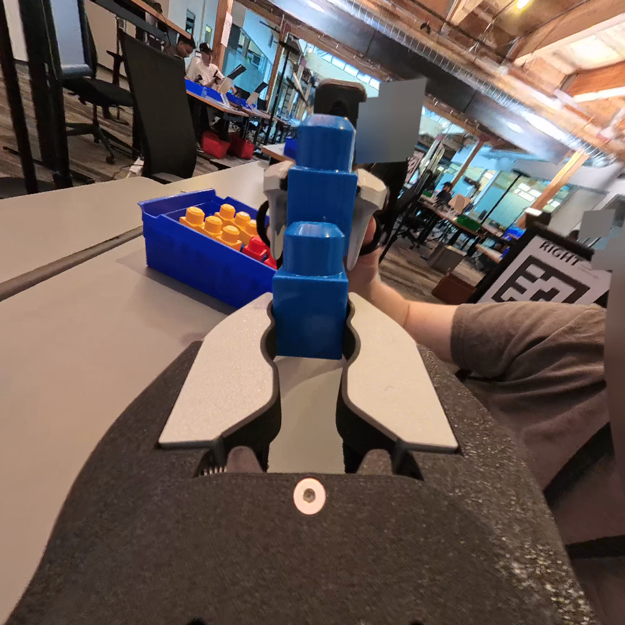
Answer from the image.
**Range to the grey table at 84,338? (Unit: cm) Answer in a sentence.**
Relative to the camera, the grey table at 84,338 sits at a depth of 29.1 centimeters.

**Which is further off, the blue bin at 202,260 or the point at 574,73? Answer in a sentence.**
Checking the blue bin at 202,260 against the point at 574,73, the farther from the camera turns out to be the point at 574,73.

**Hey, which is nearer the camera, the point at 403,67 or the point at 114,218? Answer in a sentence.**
Comparing how far the point at 403,67 and the point at 114,218 are from the camera, the nearer is the point at 114,218.

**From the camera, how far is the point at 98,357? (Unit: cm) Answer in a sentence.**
Looking through the camera, the point at 98,357 is about 28.1 centimeters away.

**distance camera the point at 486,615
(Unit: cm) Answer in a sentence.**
The depth at the point at 486,615 is 3.7 centimeters.

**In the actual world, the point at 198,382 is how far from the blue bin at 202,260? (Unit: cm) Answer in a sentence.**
The Euclidean distance from the point at 198,382 to the blue bin at 202,260 measures 35.7 centimeters.

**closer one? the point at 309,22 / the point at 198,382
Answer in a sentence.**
Between the point at 309,22 and the point at 198,382, the one that comes first in depth is the point at 198,382.

